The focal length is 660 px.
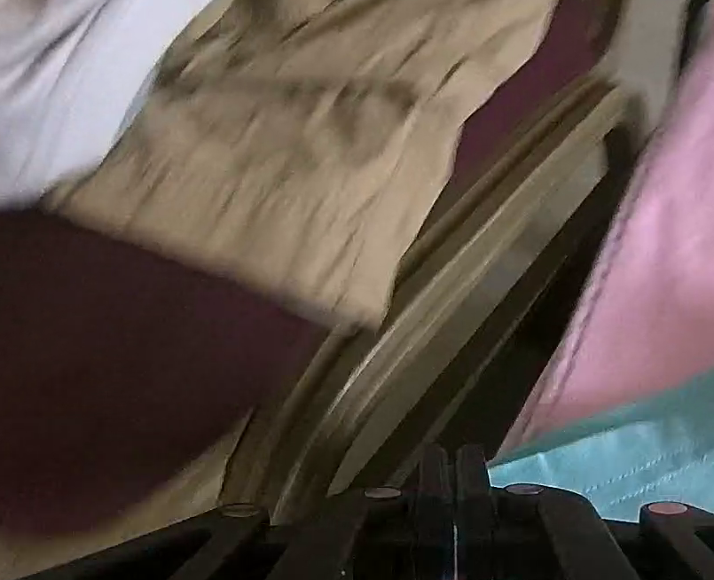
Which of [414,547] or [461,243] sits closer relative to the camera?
[414,547]

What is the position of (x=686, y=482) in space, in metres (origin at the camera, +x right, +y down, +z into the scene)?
(0.090, 0.054, 0.162)

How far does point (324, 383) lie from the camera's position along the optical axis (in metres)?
0.196

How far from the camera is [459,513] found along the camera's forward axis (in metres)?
0.099

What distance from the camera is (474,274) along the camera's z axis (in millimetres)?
227

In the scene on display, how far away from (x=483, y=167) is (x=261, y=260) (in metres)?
0.102

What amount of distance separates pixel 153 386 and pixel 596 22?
0.302 m

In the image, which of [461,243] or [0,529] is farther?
[461,243]

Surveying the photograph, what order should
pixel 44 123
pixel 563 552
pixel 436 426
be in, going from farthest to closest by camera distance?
pixel 436 426 → pixel 44 123 → pixel 563 552

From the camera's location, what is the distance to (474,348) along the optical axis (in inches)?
8.87

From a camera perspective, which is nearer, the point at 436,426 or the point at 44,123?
the point at 44,123

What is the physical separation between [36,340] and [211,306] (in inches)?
2.21

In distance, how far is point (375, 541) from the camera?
0.312 ft

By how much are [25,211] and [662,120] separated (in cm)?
27.7

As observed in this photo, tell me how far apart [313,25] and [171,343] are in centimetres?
13.6

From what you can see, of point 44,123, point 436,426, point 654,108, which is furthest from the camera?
point 654,108

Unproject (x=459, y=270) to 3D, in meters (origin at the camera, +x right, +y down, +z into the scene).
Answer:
(0.034, -0.006, 0.220)

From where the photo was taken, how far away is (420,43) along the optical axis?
22.5cm

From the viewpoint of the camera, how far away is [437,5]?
24.0 cm

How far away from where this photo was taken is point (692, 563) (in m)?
0.069

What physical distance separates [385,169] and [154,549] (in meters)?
0.141

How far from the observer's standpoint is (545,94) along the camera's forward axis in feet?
0.907

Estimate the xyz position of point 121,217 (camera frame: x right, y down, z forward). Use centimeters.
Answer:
(-7.2, -2.2, 19.2)
